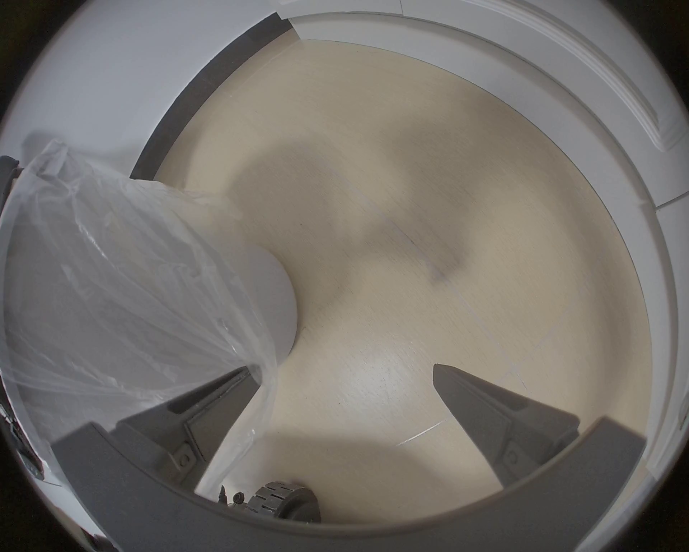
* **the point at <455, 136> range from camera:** 7 in.
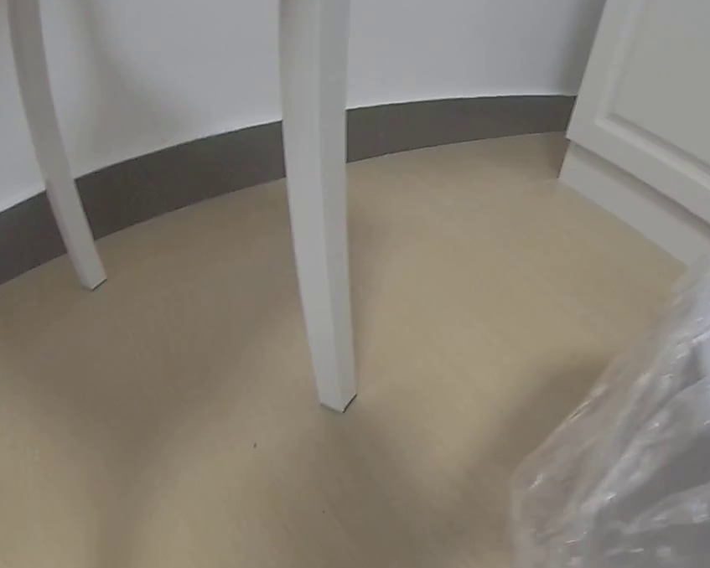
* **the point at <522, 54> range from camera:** 32 in.
